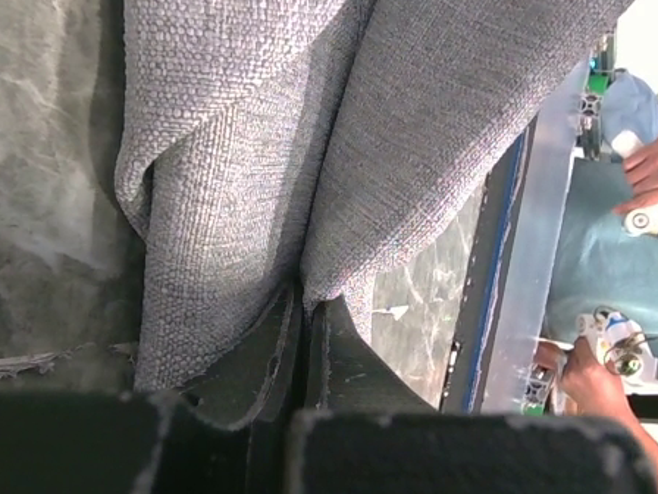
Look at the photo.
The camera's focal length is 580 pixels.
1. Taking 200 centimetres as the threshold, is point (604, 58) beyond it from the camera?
No.
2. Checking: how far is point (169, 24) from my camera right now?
About 8.7 centimetres.
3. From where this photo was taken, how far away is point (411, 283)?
About 25.9 centimetres.
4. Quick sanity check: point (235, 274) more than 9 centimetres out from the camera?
Yes.
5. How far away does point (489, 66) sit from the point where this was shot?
About 12.3 centimetres.
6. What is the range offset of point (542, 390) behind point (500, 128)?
About 70.8 centimetres.
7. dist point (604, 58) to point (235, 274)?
About 98.8 centimetres.
